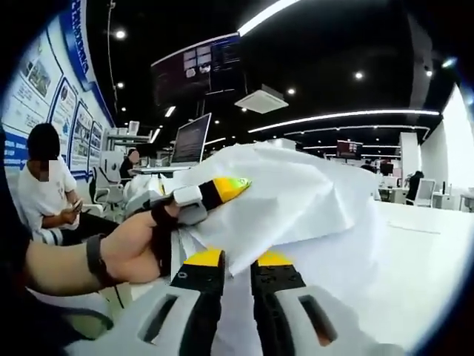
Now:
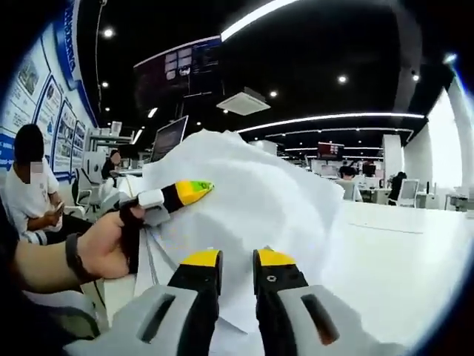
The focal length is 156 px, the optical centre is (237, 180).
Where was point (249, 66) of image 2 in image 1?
[266, 64]
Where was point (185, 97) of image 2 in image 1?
[207, 94]
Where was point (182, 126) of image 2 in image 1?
[205, 124]
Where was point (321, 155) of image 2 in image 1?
[340, 153]
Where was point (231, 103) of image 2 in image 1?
[249, 101]
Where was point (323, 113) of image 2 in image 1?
[341, 111]
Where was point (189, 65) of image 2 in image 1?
[209, 62]
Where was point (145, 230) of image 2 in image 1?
[178, 230]
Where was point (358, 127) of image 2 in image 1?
[375, 125]
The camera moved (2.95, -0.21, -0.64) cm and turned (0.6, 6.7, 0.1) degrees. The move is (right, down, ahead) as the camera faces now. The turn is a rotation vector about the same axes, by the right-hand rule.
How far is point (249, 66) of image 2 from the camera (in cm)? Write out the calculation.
Match in image 1: (266, 64)
Lens distortion: too large to triangulate
Depth: about 232.1 cm
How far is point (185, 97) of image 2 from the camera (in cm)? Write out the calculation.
Match in image 1: (207, 94)
Lens distortion: too large to triangulate
Depth: about 68.1 cm
